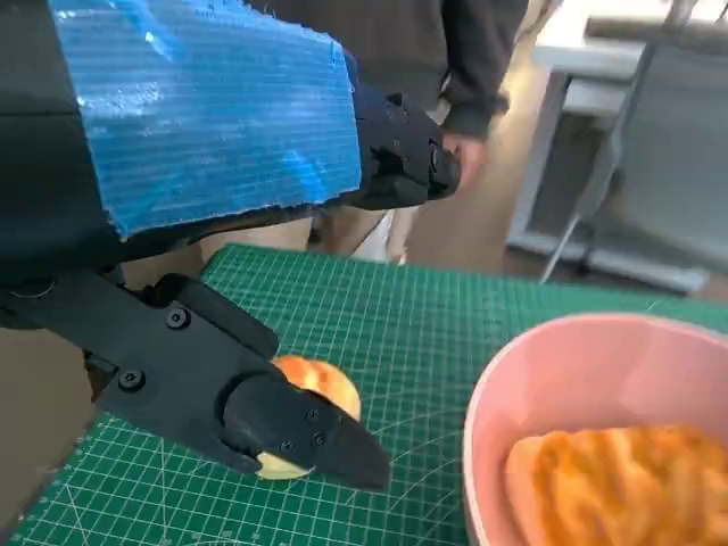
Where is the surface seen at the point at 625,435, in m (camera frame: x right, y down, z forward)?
(0.129, 0.079, 0.218)

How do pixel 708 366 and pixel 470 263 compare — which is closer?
pixel 708 366

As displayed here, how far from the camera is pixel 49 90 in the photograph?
5.0cm

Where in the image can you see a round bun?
(321, 387)

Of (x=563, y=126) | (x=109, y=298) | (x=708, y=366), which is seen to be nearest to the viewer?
(x=109, y=298)

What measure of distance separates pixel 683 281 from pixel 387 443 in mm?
1461

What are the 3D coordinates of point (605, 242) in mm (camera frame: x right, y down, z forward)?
(754, -102, 1375)

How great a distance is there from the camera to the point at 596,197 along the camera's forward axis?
991 mm

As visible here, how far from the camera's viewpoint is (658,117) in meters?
0.81

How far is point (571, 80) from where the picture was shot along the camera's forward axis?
95.0 centimetres

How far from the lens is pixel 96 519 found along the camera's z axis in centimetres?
24.1

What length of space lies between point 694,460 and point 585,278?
1.31m

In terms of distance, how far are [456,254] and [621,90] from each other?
0.69 metres

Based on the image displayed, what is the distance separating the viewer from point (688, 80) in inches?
29.35

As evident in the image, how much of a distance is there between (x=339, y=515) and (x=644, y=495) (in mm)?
152

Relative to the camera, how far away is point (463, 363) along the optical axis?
33.4cm

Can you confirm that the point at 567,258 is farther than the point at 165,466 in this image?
Yes

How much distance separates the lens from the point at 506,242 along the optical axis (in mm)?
1526
